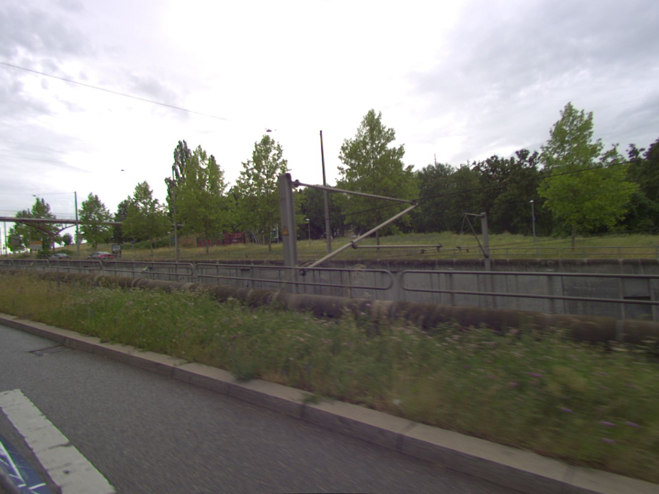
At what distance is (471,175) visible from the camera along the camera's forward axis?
211 ft

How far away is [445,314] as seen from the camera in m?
18.4

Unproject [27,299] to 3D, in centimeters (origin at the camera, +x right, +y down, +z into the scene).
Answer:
(-788, 132, 1074)

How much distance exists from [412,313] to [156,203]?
5418 cm

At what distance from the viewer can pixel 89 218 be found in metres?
73.9

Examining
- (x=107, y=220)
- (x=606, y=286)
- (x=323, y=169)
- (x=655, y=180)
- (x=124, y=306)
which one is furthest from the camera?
(x=107, y=220)

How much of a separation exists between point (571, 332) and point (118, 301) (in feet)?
50.9

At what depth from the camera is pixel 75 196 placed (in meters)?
72.0

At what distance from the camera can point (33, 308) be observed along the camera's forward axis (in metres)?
9.95

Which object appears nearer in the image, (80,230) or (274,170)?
(274,170)

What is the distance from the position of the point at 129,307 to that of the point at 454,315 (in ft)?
46.2

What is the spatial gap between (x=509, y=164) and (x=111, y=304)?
54302mm

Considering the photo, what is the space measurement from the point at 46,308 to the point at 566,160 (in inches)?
1186

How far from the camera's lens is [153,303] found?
8.68 metres

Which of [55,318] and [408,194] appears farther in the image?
[408,194]

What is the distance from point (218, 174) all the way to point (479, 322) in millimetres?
45340

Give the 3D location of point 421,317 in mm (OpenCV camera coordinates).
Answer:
(4274, 3159, 19025)

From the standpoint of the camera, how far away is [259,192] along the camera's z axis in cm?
4467

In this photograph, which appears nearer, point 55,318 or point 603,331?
point 55,318

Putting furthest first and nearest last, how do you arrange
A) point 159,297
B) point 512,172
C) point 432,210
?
point 432,210 → point 512,172 → point 159,297

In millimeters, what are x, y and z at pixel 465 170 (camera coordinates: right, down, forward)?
(20770, -11353, 62704)

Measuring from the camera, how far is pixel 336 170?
38.7 m

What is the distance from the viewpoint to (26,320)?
9066mm
